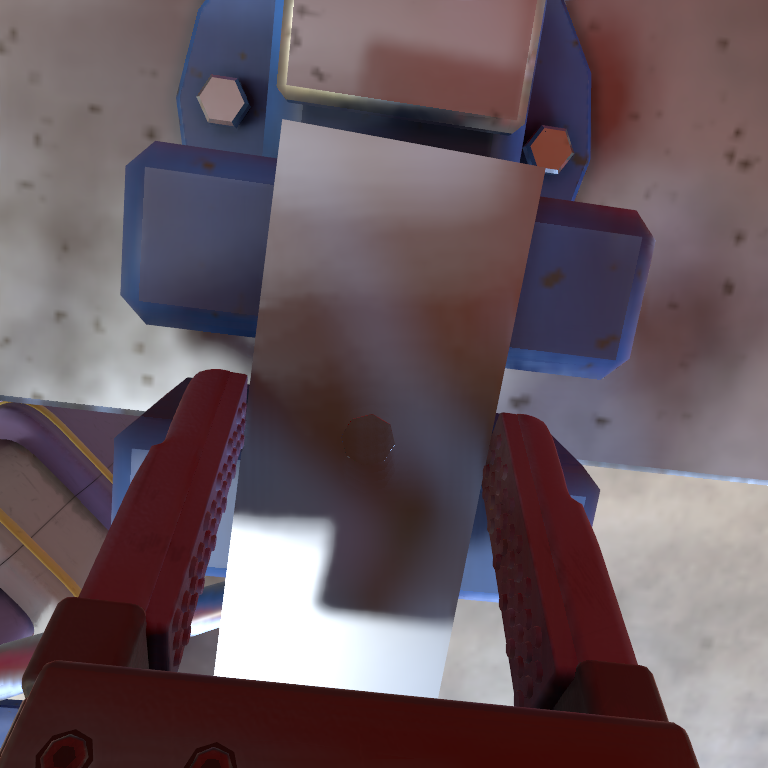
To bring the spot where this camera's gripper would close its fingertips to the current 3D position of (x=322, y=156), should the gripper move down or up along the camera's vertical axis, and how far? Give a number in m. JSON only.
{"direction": "up", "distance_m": 0.050}

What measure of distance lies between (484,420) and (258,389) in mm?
46

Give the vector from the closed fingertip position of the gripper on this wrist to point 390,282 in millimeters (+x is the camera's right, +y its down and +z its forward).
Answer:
(4, -28, -8)

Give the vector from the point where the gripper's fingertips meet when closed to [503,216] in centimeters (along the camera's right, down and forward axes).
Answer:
(2.6, -4.0, -0.9)

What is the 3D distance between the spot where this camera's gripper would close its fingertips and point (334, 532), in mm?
24

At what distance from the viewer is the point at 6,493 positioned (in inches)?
23.73

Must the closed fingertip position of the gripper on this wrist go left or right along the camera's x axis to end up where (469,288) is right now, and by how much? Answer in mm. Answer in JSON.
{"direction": "right", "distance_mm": 20}

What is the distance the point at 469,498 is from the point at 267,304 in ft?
0.189

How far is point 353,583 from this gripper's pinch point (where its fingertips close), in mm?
35

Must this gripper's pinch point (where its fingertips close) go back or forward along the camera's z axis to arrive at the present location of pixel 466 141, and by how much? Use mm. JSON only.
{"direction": "forward", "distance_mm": 55}

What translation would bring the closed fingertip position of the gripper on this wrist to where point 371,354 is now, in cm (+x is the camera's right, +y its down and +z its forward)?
(0.0, -1.4, -0.5)

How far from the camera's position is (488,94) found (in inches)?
6.82

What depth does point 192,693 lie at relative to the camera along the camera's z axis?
0.063 meters

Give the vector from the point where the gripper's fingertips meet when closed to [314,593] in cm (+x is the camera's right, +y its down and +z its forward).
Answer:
(-1.2, 3.7, 0.5)

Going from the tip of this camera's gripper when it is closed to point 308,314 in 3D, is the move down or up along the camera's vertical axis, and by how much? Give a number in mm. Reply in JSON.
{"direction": "up", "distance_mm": 22}

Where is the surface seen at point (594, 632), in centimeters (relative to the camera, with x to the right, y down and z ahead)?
(3.0, 3.5, 8.8)

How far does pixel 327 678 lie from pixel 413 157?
4.37 inches

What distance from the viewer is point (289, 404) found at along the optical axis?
0.126 metres

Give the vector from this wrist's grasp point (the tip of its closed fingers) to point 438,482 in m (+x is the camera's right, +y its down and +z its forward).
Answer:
(0.014, 0.012, 0.001)

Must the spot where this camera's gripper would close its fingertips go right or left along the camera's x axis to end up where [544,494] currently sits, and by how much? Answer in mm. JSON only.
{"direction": "right", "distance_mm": 31}
